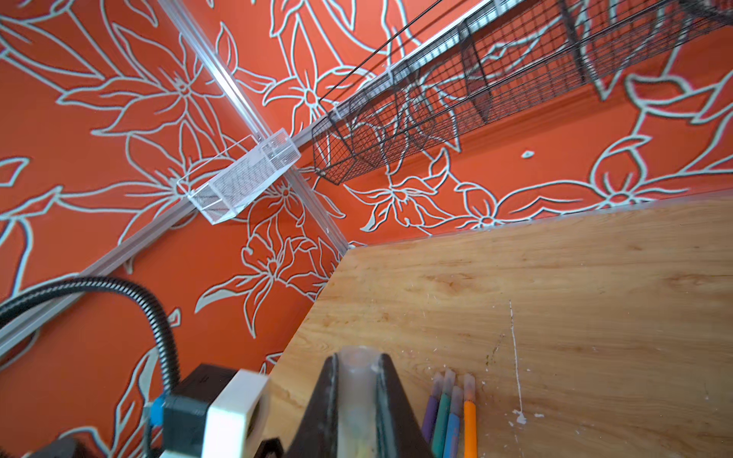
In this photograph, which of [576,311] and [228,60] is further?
[228,60]

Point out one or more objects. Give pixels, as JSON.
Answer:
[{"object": "clear pen cap", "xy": [357, 392]}]

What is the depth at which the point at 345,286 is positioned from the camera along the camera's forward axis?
76.6 centimetres

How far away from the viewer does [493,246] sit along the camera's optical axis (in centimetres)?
56.2

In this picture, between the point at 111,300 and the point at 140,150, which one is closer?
the point at 111,300

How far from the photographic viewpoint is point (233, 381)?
0.14 m

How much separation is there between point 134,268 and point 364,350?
0.65 meters

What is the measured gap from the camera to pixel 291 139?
2.285 feet

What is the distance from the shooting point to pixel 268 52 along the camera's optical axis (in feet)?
2.08

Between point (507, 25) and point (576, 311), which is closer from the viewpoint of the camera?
point (576, 311)

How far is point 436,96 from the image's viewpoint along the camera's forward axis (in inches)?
20.40

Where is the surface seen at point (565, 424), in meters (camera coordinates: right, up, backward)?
(0.241, -0.220, -0.297)

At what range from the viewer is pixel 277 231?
0.79m

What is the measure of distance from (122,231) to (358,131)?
0.56m

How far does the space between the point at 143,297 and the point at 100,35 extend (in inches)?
28.08

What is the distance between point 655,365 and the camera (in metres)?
0.29

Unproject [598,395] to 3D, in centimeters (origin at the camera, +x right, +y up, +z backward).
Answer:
(28.1, -19.0, -30.0)

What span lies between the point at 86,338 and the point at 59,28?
0.57 meters
